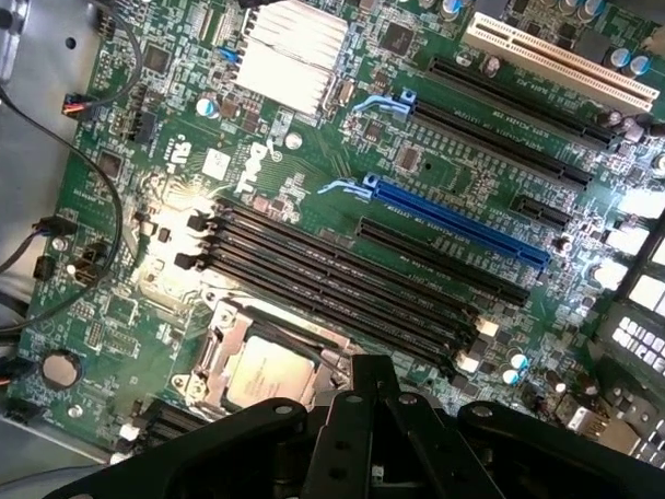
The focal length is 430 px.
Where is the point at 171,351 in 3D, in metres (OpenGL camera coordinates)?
(-0.091, -0.058, -0.242)

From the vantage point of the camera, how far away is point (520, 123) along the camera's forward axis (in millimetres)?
199

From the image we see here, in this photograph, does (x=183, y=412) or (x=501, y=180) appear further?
(x=183, y=412)

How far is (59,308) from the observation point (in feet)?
0.711

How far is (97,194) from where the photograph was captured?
228 millimetres

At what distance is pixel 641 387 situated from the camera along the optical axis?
0.198m

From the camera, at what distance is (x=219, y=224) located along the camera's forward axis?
0.712ft

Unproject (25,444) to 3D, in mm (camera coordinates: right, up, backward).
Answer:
(-177, -113, -247)

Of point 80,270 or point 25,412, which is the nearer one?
point 80,270

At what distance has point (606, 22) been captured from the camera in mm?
188

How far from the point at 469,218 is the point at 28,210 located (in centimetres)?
24.7

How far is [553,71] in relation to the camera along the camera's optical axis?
0.183 meters

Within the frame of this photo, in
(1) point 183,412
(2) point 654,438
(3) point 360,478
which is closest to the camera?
(3) point 360,478

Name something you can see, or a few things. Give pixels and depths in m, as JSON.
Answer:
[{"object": "green motherboard", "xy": [184, 150], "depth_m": 0.219}, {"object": "finned silver heatsink", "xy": [293, 55], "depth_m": 0.197}, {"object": "cpu", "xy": [261, 371], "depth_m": 0.229}]

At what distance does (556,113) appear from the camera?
0.188 metres

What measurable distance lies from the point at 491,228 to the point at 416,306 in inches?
2.09

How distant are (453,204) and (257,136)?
0.335 ft

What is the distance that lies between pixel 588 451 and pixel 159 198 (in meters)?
0.210
